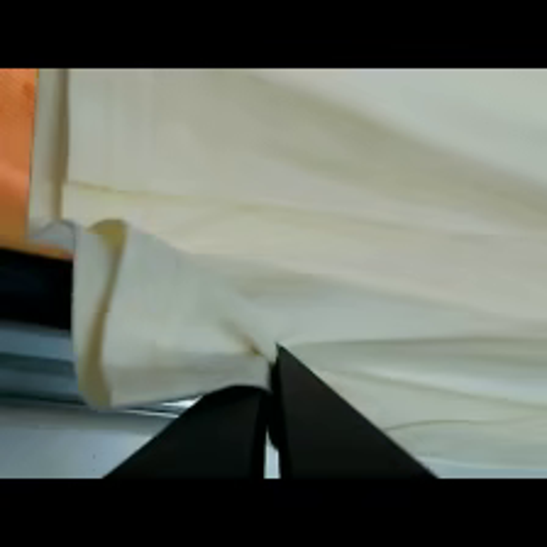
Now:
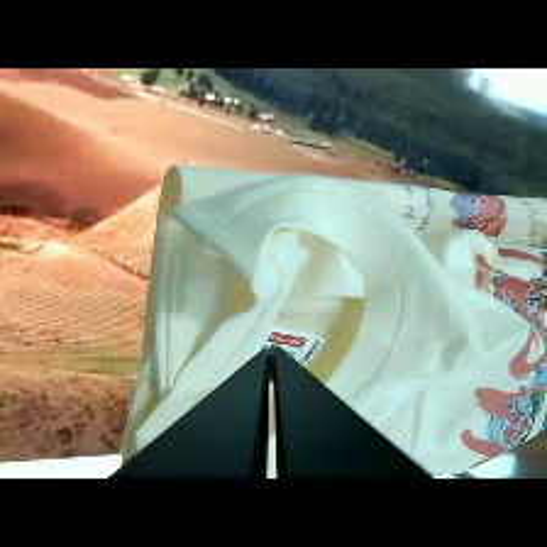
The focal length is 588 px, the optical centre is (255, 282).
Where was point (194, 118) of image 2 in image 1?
out of view
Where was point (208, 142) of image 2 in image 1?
out of view
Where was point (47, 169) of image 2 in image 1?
out of view
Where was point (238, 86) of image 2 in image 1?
out of view
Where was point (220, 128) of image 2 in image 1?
out of view
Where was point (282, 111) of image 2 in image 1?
out of view
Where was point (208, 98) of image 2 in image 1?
out of view
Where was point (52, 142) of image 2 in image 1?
out of view
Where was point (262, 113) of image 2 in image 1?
out of view
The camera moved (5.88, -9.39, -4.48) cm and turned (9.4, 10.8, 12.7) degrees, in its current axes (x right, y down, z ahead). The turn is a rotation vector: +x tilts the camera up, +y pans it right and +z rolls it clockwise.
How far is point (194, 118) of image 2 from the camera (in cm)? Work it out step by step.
Match in image 1: out of view, so can't triangulate
Estimated depth ≈ 27.6 cm
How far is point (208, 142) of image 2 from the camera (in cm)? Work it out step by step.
Match in image 1: out of view, so can't triangulate
Estimated depth ≈ 28.3 cm
